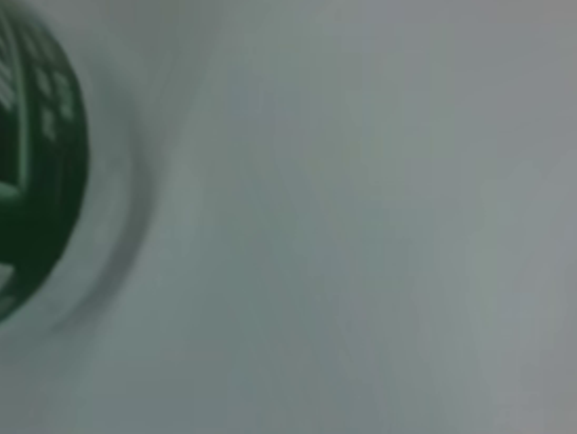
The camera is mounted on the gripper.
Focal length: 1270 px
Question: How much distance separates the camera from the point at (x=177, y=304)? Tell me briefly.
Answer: About 21.0 centimetres.

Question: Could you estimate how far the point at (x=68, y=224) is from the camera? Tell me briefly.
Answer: Depth: 18.2 centimetres.

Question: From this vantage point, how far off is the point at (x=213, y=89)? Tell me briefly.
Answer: The depth is 21.4 centimetres.

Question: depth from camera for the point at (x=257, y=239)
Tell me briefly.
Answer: The depth is 20.8 centimetres.

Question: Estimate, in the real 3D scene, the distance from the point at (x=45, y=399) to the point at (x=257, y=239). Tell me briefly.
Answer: My estimate is 4.5 centimetres.

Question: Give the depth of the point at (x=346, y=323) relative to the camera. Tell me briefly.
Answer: 20.3 centimetres.

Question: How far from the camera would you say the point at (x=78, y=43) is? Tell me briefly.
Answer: Maybe 22.0 centimetres.

